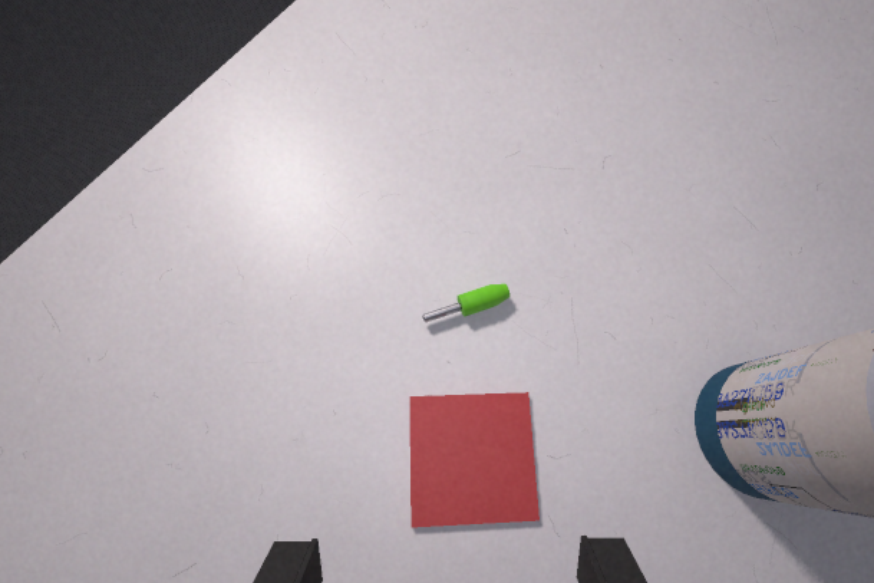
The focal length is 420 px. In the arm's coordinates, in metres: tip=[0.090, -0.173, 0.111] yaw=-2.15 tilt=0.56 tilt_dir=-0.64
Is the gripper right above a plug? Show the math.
Plug: at (472, 302)
Spot straight below the gripper: (445, 524)
Gap right in the picture ~ 0.013 m
Gap up in the picture ~ 0.092 m
Picture right, in the arm's axes = (cos(yaw), sin(yaw)) = (cos(-2.15), sin(-2.15)) = (-0.547, -0.837)
Picture up, in the arm's axes = (-sin(yaw), cos(yaw)) = (0.837, -0.547)
Move = gap right * picture right + gap up * picture up = 0.013 * (-0.547, -0.837) + 0.092 * (0.837, -0.547) = (0.070, -0.061) m
Target = tip + move = (0.090, -0.173) + (0.070, -0.061) = (0.160, -0.234) m
Length of the move = sqrt(0.070**2 + (-0.061)**2) = 0.093 m
Lined up (within 0.02 m)? 0.093 >= 0.02, so no
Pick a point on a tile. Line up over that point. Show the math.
Tile: at (471, 460)
Spot straight below the gripper: (445, 524)
Gap right in the picture ~ 0.011 m
Gap up in the picture ~ 0.025 m
Picture right, in the arm's axes = (cos(yaw), sin(yaw)) = (cos(-2.15), sin(-2.15)) = (-0.547, -0.837)
Picture up, in the arm's axes = (-sin(yaw), cos(yaw)) = (0.837, -0.547)
Move = gap right * picture right + gap up * picture up = 0.011 * (-0.547, -0.837) + 0.025 * (0.837, -0.547) = (0.015, -0.023) m
Target = tip + move = (0.090, -0.173) + (0.015, -0.023) = (0.105, -0.196) m
Length of the move = sqrt(0.015**2 + (-0.023)**2) = 0.027 m
Already lined up (within 0.02 m)? 0.027 >= 0.02, so no
